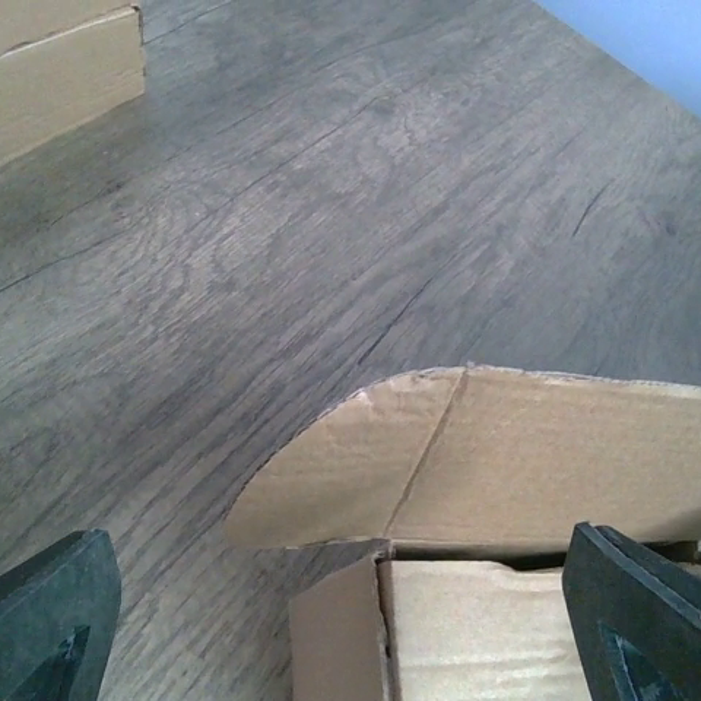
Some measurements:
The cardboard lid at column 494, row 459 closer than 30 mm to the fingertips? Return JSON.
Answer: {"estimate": false}
